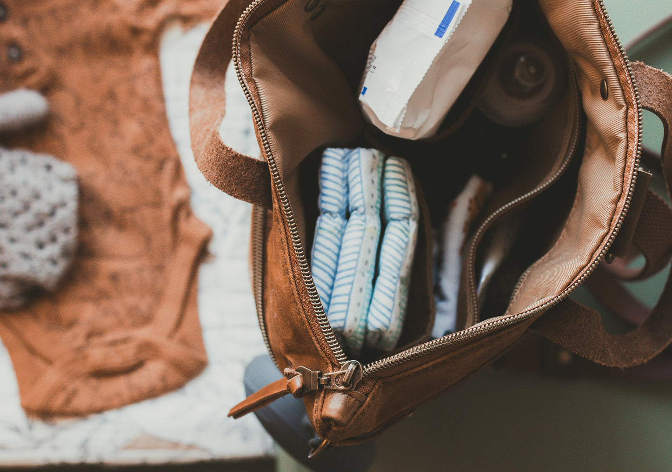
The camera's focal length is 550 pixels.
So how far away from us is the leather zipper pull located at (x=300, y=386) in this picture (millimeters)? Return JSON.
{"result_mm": 295}
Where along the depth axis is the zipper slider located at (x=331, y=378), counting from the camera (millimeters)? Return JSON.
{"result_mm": 296}
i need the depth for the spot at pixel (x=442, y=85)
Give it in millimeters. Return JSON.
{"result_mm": 355}
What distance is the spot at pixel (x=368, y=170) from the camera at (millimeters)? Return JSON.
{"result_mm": 371}
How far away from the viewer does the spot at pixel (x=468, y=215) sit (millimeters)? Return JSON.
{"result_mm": 414}
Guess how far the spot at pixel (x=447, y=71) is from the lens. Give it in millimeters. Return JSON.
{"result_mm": 353}
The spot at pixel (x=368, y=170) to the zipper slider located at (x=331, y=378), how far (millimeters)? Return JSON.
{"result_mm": 143}
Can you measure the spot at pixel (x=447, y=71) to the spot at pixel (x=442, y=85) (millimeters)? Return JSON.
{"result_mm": 9}
